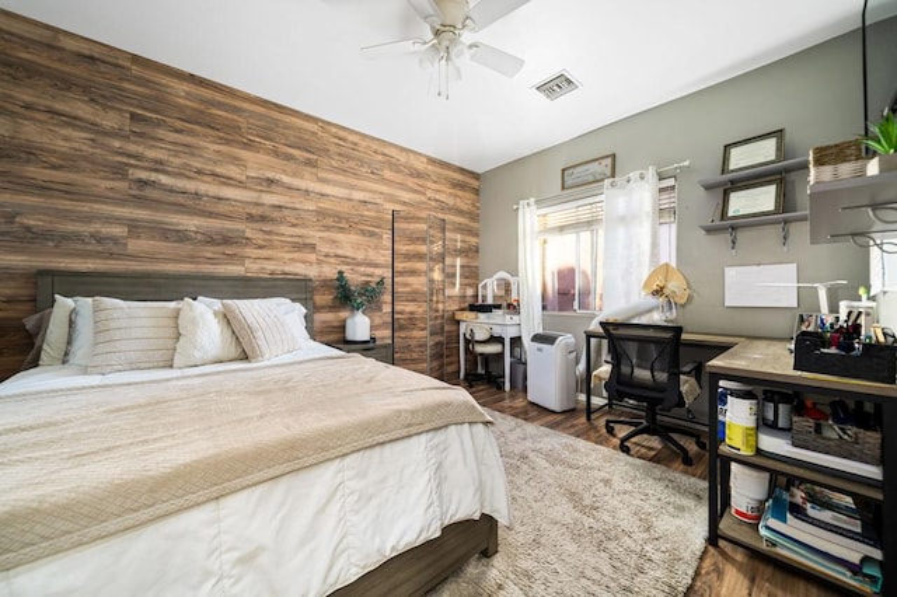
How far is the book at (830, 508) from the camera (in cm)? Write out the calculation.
Opposite edges: (789, 494), (860, 517)
True size: about 29.2 cm
Size in the image = sqrt((860 - 789)^2 + (517 - 494)^2) = 75 px
Focal length: about 350 px
Depth = focal length * true size / size in the image = 350 * 29.2 / 75 = 136.3 cm
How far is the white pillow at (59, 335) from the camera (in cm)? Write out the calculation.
Opposite edges: (64, 296), (50, 366)
True size: about 39.7 cm
Size in the image = sqrt((64 - 50)^2 + (366 - 296)^2) = 71 px
Depth = focal length * true size / size in the image = 350 * 39.7 / 71 = 195.7 cm
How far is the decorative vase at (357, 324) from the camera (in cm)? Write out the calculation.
Opposite edges: (357, 310), (357, 342)
True size: about 30.4 cm
Size in the image = 342 - 310 = 32 px
Depth = focal length * true size / size in the image = 350 * 30.4 / 32 = 332.5 cm
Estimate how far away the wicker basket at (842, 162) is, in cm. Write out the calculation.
Opposite edges: (808, 169), (868, 159)
True size: about 21.0 cm
Size in the image = sqrt((868 - 808)^2 + (169 - 159)^2) = 61 px
Depth = focal length * true size / size in the image = 350 * 21.0 / 61 = 120.5 cm
